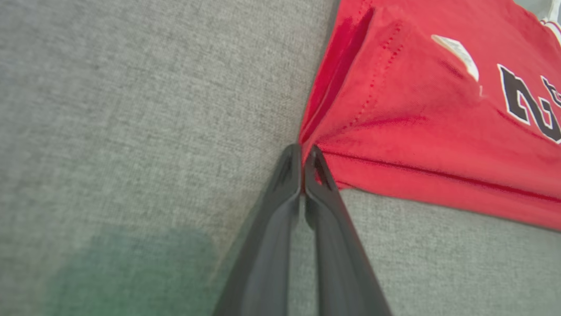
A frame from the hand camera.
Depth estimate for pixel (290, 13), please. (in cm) 10.7 centimetres.
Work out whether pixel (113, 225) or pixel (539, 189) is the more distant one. Pixel (539, 189).
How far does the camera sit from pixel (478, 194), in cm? 12.6 centimetres.
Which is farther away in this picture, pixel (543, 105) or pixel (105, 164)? Pixel (543, 105).
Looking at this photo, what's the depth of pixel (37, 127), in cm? 7.1 centimetres.
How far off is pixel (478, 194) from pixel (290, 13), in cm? 12.9 centimetres.
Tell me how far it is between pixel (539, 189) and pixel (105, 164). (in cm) 22.0 centimetres.
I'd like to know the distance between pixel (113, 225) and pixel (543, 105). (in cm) 27.5 centimetres.
